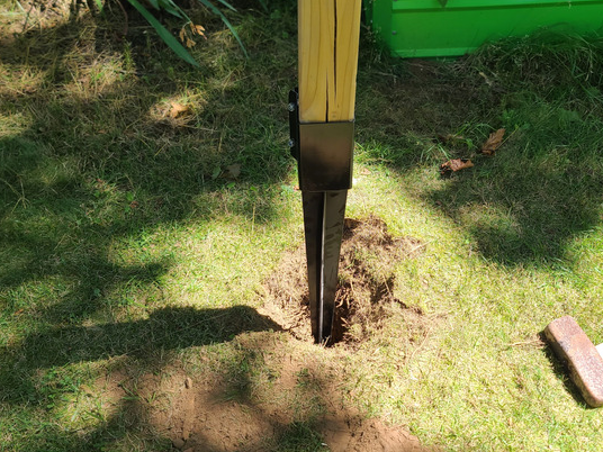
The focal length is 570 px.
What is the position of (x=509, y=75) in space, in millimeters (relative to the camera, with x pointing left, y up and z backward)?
(-1130, 817, -3085)

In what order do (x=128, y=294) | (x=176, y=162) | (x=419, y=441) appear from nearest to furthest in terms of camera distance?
(x=419, y=441) < (x=128, y=294) < (x=176, y=162)

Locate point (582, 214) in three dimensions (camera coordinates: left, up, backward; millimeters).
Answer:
(-1297, 54, -2615)

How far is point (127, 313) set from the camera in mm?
2240

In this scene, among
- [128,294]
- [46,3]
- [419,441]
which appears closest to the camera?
[419,441]

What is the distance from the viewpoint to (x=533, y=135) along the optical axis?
2879mm

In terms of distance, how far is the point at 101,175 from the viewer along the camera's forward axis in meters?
2.69

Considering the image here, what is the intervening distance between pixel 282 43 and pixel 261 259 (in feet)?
4.71

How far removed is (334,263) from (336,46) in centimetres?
86

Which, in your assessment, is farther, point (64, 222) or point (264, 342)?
point (64, 222)

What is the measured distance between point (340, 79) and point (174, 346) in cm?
134

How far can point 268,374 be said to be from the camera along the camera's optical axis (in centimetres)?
205

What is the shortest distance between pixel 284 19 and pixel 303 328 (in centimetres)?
195

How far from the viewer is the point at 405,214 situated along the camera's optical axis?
8.52 feet

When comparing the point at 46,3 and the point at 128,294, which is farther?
the point at 46,3

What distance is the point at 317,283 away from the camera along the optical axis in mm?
1882

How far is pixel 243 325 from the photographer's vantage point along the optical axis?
2.22 meters

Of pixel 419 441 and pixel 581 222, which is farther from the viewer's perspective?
pixel 581 222

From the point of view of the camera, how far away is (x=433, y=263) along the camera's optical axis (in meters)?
2.41

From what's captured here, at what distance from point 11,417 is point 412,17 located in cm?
260

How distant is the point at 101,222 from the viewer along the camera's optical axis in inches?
99.7

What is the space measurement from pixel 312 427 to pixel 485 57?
2.25 m

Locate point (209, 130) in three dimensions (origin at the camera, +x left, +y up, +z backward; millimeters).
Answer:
(459, 477, -2888)
